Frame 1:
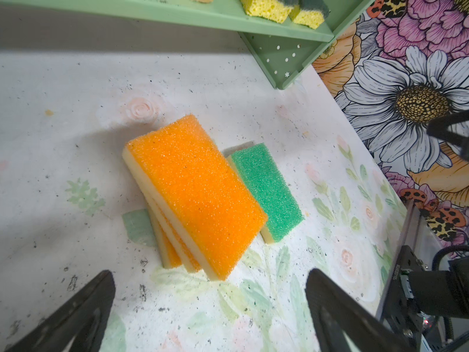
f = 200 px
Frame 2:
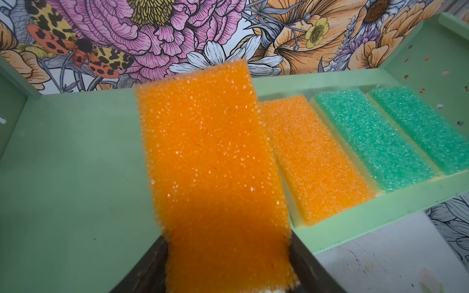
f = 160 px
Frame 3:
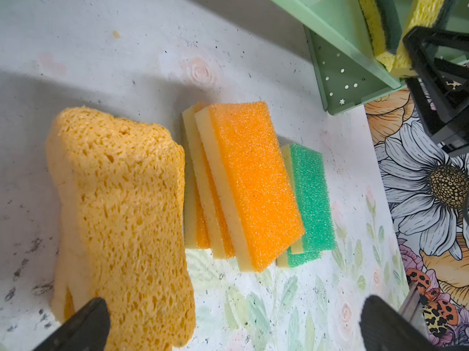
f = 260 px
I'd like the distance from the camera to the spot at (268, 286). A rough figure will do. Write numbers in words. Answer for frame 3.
Two hundred eighty-two millimetres.

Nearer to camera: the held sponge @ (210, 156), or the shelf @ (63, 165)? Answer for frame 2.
The held sponge.

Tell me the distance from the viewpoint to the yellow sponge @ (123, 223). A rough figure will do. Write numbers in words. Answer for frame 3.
One hundred twenty-seven millimetres.

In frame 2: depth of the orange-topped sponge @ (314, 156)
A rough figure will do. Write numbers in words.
One hundred fifty millimetres.

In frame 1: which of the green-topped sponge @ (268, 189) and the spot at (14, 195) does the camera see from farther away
The green-topped sponge @ (268, 189).

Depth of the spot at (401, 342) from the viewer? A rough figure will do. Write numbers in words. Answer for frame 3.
Seventy-eight millimetres.

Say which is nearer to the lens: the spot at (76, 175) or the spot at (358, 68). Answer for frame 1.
The spot at (76, 175).

